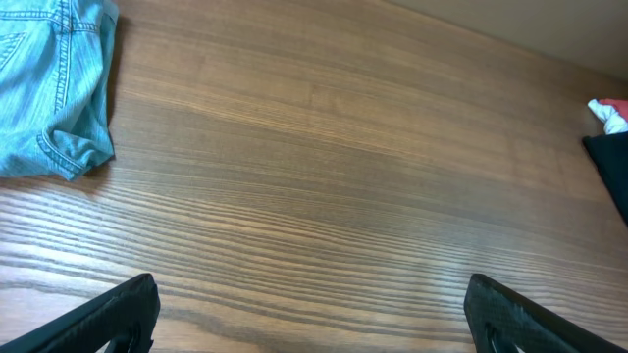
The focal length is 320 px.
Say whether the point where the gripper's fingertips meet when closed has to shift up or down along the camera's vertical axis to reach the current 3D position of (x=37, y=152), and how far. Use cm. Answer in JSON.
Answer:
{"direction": "up", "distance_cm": 5.8}

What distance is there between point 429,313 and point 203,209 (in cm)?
29.3

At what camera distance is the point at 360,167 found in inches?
17.57

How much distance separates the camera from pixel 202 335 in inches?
12.00

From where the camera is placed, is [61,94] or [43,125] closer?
[43,125]

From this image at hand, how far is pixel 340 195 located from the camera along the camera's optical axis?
41.7 cm

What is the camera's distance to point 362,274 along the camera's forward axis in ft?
1.241

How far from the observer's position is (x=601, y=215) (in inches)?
21.68

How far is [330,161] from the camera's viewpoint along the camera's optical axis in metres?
0.437

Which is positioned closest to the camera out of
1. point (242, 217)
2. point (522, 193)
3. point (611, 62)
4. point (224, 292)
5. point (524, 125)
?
point (224, 292)

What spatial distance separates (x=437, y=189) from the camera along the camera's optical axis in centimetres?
46.9

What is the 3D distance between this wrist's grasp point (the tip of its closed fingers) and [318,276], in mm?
279

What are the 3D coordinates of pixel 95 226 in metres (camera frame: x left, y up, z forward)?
(0.222, -0.050, 0.319)

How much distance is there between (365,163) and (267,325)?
9.64 inches

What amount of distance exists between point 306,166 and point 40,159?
280 millimetres

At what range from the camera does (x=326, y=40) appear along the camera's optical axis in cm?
54.5

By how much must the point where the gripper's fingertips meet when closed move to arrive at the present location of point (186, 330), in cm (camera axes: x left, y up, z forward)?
(12.2, -11.3, 20.7)

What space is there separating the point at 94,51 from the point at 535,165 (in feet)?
2.248

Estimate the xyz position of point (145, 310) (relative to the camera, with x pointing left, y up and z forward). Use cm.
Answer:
(4.7, -3.7, 8.8)

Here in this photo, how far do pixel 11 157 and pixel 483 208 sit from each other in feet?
1.884

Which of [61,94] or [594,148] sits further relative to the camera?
[594,148]

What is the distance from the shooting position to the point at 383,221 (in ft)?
1.374

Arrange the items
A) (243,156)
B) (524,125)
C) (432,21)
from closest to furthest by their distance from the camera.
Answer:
(243,156)
(524,125)
(432,21)

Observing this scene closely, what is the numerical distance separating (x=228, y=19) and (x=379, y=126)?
294 millimetres

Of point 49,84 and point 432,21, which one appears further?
point 432,21

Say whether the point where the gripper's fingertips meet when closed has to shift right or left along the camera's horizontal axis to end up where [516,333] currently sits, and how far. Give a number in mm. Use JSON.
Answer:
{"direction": "right", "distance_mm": 47}

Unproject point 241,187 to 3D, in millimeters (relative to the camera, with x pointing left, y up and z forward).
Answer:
(88, -13, 383)
